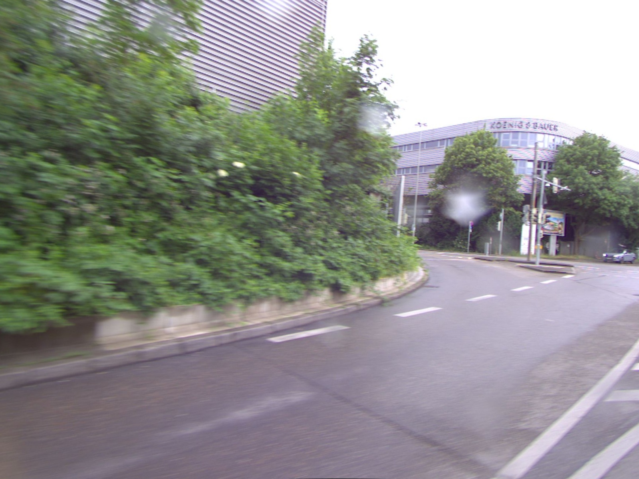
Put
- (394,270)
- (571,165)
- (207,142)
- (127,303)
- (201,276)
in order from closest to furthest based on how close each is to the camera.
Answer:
(127,303) < (201,276) < (207,142) < (394,270) < (571,165)

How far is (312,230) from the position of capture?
894 cm

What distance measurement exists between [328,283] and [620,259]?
152 feet

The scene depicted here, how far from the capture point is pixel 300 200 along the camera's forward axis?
8342 millimetres

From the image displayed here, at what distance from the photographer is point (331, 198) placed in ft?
38.1

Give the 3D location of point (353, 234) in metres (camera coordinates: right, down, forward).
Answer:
(1.01, -0.14, 11.69)

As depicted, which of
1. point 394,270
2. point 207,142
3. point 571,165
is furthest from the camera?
point 571,165

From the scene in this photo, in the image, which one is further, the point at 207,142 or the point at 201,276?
the point at 207,142

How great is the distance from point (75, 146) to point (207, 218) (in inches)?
87.8

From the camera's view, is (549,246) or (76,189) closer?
(76,189)

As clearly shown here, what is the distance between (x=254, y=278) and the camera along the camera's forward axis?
690 cm

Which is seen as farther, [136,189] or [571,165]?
[571,165]

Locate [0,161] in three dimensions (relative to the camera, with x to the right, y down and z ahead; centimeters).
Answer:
(-420, -99, 543)

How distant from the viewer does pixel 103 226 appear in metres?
6.06

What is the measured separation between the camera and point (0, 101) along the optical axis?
16.9ft

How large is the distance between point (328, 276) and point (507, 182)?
142ft

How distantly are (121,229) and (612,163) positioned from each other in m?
54.1

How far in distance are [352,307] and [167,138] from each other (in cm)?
479

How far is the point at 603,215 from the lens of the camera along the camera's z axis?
168 feet

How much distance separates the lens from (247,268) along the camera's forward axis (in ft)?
23.6

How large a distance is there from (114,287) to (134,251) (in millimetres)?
624

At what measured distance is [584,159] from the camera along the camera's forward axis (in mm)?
44811

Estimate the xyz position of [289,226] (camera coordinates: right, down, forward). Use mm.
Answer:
(-656, -279, 8744)
